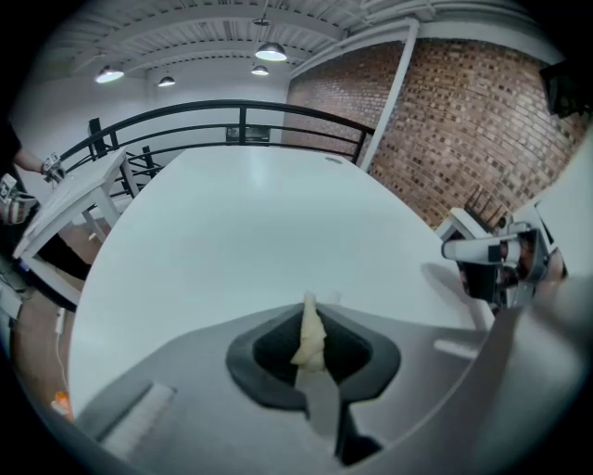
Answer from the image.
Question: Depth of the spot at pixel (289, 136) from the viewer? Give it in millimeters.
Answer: 4229 millimeters

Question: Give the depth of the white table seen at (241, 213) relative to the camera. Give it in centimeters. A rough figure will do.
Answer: 18 centimeters

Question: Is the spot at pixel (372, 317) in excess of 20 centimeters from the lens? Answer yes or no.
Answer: no

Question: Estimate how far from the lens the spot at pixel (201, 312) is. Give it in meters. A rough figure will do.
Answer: 0.09 meters

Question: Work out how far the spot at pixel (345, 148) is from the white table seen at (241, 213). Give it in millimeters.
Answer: 2475 millimeters

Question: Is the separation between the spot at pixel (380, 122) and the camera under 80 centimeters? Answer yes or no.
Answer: no

